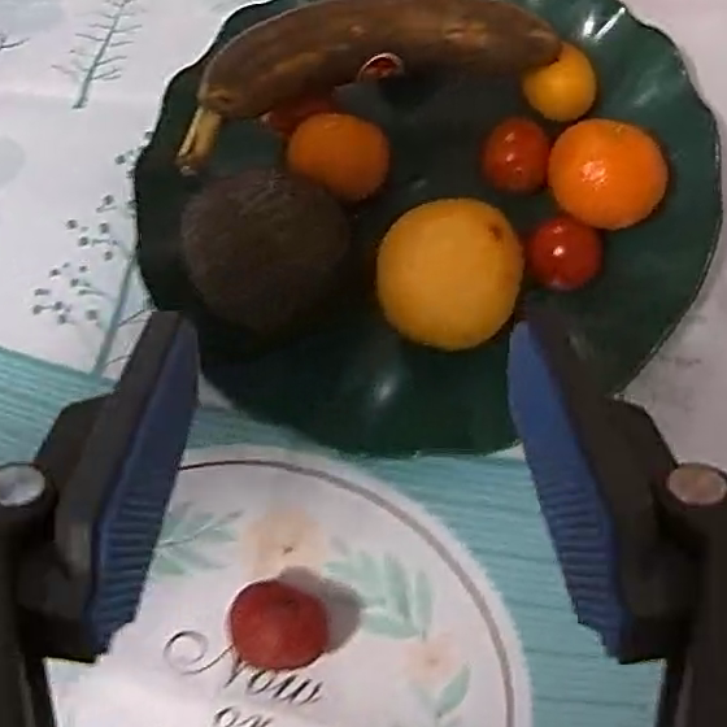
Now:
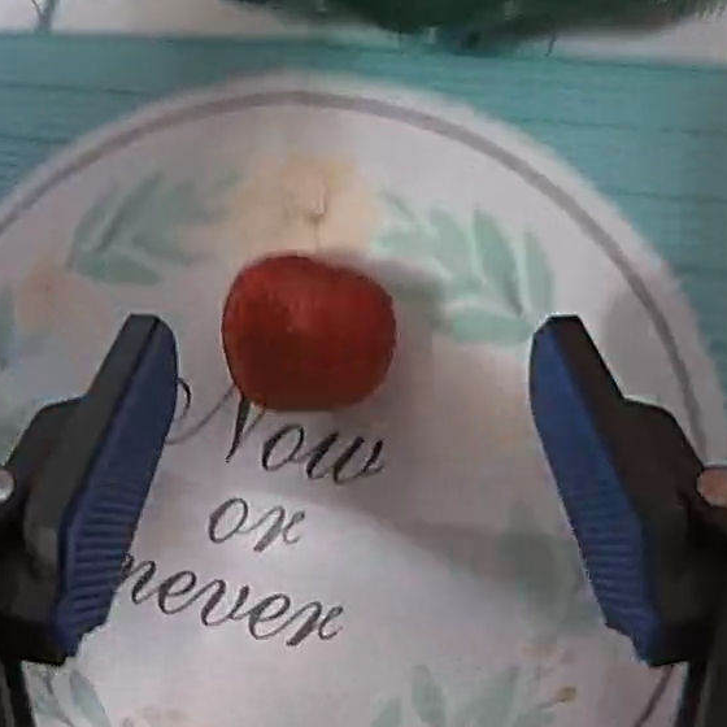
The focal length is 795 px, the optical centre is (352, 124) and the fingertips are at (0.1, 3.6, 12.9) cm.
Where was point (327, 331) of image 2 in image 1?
[291, 625]
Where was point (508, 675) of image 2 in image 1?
out of view
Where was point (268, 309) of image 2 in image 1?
[255, 609]
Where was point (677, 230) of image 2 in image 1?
[517, 578]
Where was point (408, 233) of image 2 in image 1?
[344, 564]
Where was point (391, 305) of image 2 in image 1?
[328, 617]
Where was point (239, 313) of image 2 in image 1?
[238, 608]
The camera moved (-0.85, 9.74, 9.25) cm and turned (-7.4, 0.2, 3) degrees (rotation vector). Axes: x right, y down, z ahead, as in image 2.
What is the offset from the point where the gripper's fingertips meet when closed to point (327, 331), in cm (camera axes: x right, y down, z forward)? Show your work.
Same point in image 1: (291, 625)
Lens distortion: too large to triangulate
Depth by eye ≈ 14.0 cm
Right of the camera = (x − centre x) × depth / focal length = (327 − 352) × 14.0 / 795 = -0.4 cm
Down from the camera = (y − centre y) × depth / focal length = (331 − 124) × 14.0 / 795 = 3.6 cm
From the fingertips = (right, down, depth) − fingertips = (-0.4, 3.6, 14.0) − (0.1, 3.6, 12.9) = (-0.5, 0.0, 1.1) cm
Between the fingers? maybe
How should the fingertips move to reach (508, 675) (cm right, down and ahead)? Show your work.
Same point in image 1: out of view, so can't triangulate
Depth by eye ≈ 12.6 cm
Right of the camera ≈ 3.0 cm
Down from the camera ≈ 10.8 cm
From the fingertips = (right, down, depth) − fingertips = (3.0, 10.8, 12.6) − (0.1, 3.6, 12.9) = (2.9, 7.2, -0.3) cm
Between the fingers? no
